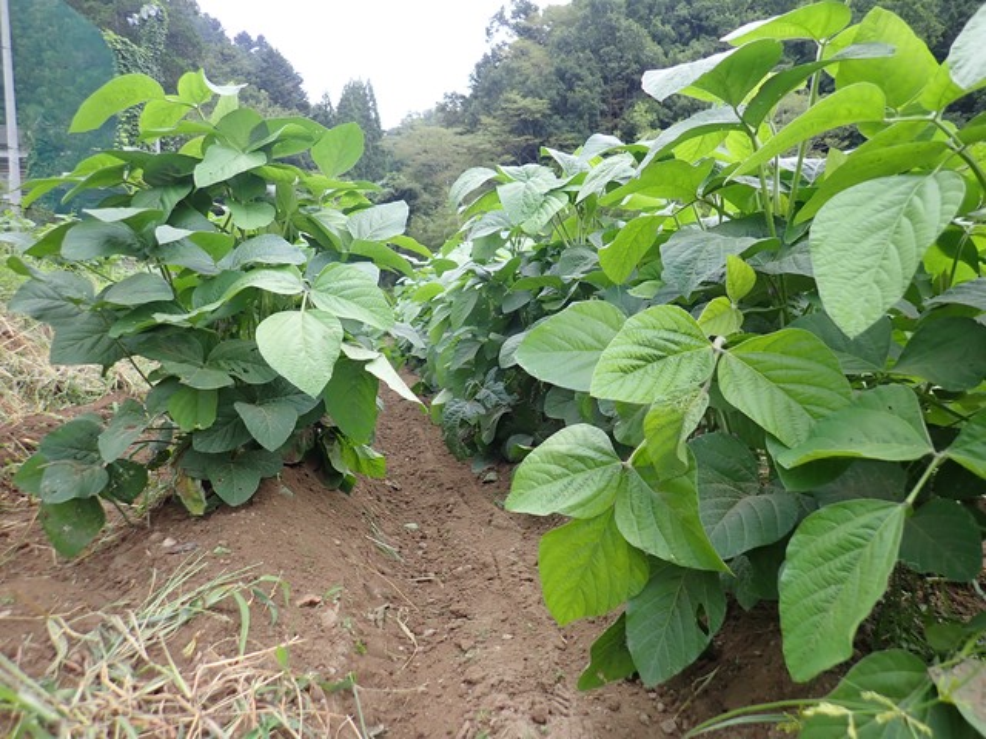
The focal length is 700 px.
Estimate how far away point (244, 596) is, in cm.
86.3
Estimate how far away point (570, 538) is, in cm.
61.2
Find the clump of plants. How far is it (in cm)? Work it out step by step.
Position in the image: (211, 304)
Endpoints: (82, 548), (258, 114)
Size in the image = √((258 − 82)² + (548 − 114)²) = 468 px
Actual size ≈ 67.1 cm
Depth = focal length × actual size ÷ size in the image = 700 × 67.1 ÷ 468 = 100.4 cm
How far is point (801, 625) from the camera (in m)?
0.480
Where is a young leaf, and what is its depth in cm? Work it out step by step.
Position in the image: (835, 581)
Endpoints: (792, 676), (872, 501)
Size in the image = √((872 − 792)² + (676 − 501)²) = 192 px
Actual size ≈ 13.3 cm
Depth = focal length × actual size ÷ size in the image = 700 × 13.3 ÷ 192 = 48.5 cm
